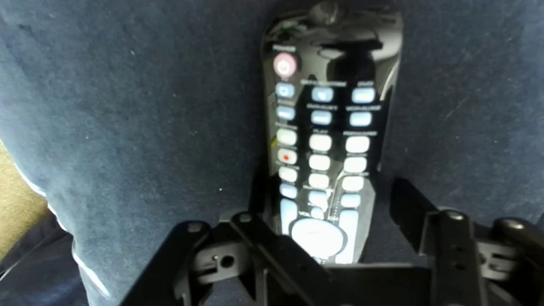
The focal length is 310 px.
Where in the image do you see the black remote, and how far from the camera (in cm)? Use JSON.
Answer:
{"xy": [327, 140], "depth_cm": 12.1}

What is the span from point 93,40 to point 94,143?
1.93 inches

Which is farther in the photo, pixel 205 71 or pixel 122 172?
pixel 122 172

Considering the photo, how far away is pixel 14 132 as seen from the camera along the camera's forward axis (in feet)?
0.534

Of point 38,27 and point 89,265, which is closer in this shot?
point 38,27

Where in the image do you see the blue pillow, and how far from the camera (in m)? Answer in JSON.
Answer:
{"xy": [170, 106], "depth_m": 0.139}

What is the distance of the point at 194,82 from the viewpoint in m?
0.134

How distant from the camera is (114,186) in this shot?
0.163 meters

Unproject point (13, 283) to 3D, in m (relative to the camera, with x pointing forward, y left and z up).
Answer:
(0.439, 0.367, -0.180)

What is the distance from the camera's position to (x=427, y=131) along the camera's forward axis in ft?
0.492

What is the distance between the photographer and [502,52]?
137mm

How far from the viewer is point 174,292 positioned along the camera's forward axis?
8.4cm

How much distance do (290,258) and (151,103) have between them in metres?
0.093

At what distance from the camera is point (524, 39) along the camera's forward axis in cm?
13.8

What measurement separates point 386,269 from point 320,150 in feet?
0.162

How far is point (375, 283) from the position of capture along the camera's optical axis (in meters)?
0.089

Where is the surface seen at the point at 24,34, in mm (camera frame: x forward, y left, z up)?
(131, 104, 51)

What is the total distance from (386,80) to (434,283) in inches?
2.53

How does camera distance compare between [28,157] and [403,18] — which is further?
[28,157]
